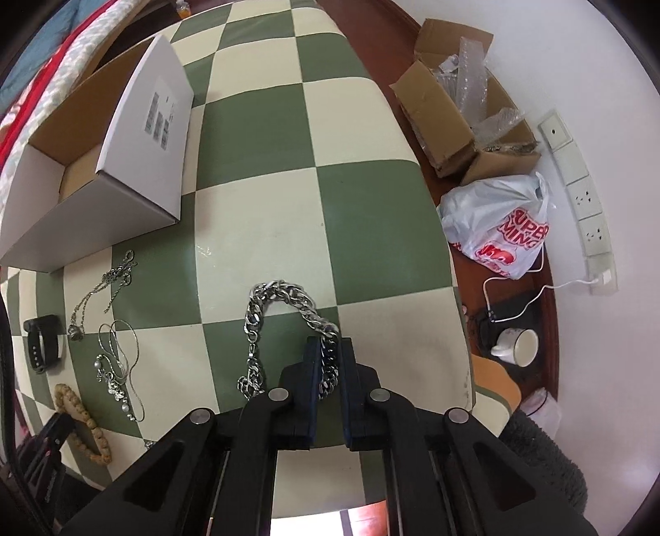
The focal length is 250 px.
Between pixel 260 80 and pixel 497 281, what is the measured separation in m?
0.683

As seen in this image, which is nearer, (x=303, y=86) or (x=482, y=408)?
(x=303, y=86)

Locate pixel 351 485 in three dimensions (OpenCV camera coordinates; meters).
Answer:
(0.014, 0.129, 0.122)

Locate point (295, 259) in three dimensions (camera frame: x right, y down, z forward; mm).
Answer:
(-17, -11, 134)

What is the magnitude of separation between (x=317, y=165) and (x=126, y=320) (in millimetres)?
159

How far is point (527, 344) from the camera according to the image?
18.26 inches

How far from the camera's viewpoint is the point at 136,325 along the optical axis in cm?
12.8

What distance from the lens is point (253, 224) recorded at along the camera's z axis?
0.443 feet

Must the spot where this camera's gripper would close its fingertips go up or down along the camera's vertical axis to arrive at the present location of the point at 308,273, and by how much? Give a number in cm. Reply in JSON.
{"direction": "up", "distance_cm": 4.0}

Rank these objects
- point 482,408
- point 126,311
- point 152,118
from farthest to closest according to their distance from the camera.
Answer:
point 482,408 > point 126,311 > point 152,118

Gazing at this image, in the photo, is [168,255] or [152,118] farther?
[168,255]

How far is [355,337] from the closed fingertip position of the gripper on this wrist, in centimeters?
1.5

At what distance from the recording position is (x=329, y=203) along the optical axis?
137 mm

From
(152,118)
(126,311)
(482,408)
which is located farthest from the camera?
(482,408)

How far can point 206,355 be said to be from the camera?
0.420 feet

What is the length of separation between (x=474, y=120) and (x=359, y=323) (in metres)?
0.741

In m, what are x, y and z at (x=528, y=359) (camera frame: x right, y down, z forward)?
(0.491, 0.193, 0.460)

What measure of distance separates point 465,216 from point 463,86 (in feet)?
1.302

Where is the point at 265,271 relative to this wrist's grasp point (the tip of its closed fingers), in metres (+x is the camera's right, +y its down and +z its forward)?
(-0.034, -0.042, 0.004)

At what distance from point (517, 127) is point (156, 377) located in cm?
78.5

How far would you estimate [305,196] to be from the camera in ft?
0.449

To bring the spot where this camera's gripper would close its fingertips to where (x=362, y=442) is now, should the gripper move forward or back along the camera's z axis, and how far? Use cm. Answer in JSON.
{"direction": "back", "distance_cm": 6.3}

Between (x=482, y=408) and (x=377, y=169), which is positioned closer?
(x=377, y=169)

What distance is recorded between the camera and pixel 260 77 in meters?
0.146

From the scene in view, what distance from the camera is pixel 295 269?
0.133m

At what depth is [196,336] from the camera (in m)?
0.129
